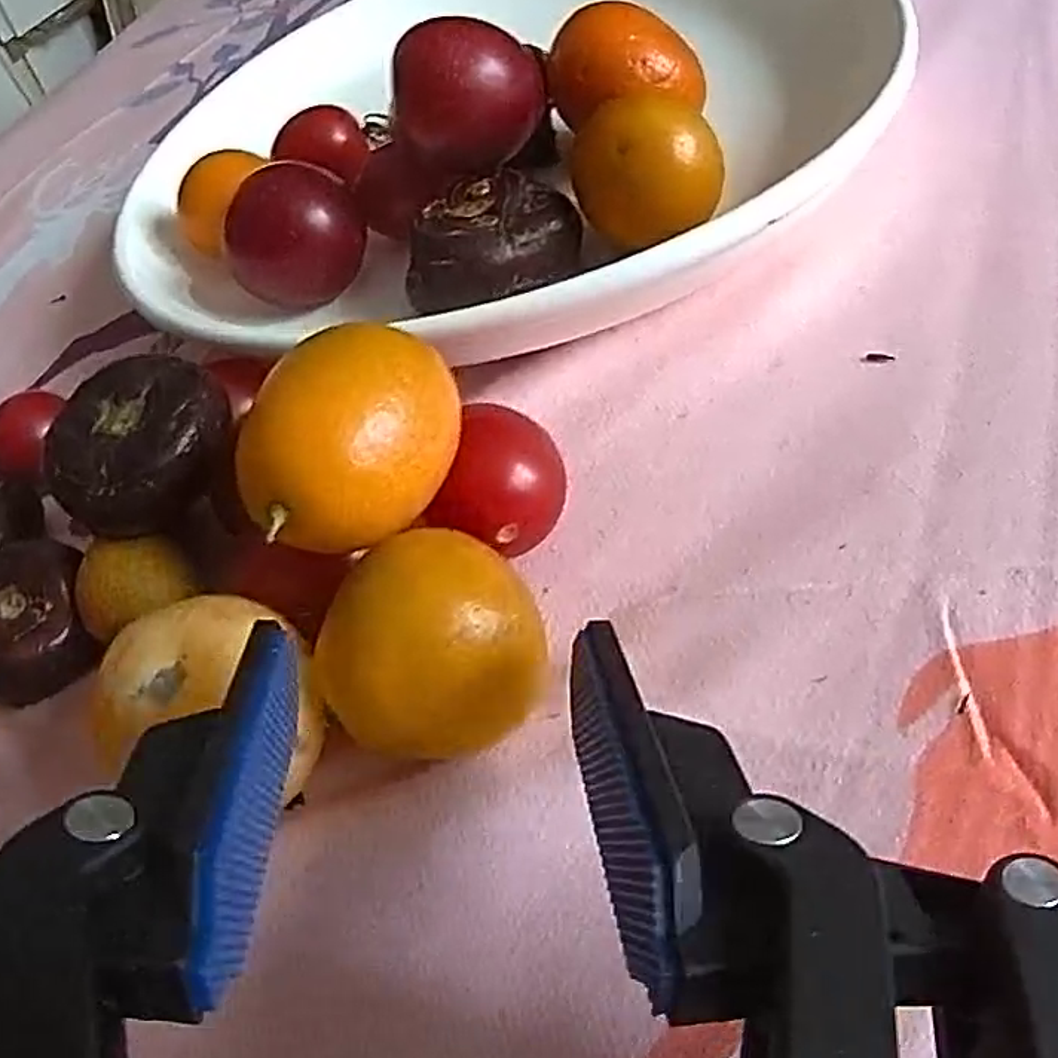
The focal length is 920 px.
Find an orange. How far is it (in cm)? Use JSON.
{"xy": [351, 433], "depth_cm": 14.0}
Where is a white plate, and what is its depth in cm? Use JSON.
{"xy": [804, 37], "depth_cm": 26.0}
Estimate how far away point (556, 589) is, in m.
0.168
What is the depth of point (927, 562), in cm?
13.9
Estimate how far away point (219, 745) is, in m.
0.090
